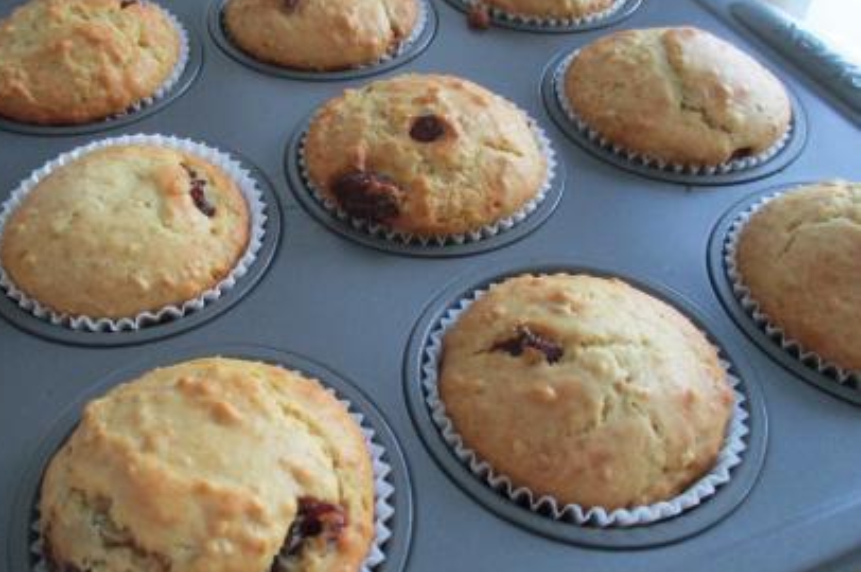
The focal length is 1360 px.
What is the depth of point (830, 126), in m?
0.370
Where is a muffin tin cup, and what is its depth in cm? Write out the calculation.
Location: (550, 509)
Endpoints: (406, 382), (745, 496)
Size in the image = sqrt((745 - 406)^2 + (496 - 382)^2) = 358 px
Actual size: about 7.6 cm
Depth = focal length * actual size / size in the image = 1360 * 7.6 / 358 = 28.9 cm
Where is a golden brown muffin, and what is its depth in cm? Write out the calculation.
Location: (586, 390)
Endpoints: (444, 344), (724, 435)
Size in the image = sqrt((724 - 444)^2 + (435 - 344)^2) = 294 px
Actual size: about 6.4 cm
Depth = focal length * actual size / size in the image = 1360 * 6.4 / 294 = 29.6 cm
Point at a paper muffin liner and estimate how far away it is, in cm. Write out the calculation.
Location: (571, 507)
Endpoints: (427, 401), (715, 490)
Size in the image = sqrt((715 - 427)^2 + (490 - 401)^2) = 301 px
Actual size: about 6.4 cm
Depth = focal length * actual size / size in the image = 1360 * 6.4 / 301 = 28.9 cm
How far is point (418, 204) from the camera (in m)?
0.334
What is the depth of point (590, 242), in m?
0.338
